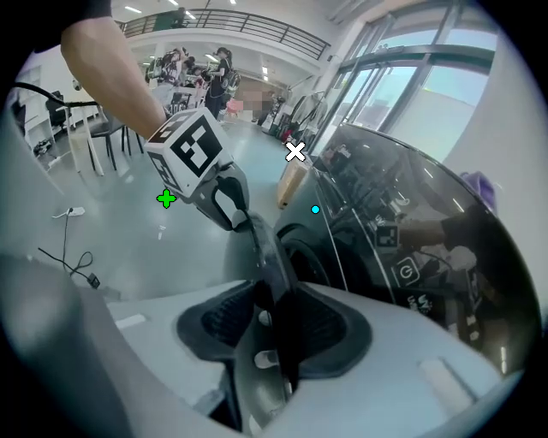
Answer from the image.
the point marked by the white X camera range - 1282 mm
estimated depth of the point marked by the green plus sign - 881 mm
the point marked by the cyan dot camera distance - 235 mm
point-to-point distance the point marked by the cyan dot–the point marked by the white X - 1264 mm
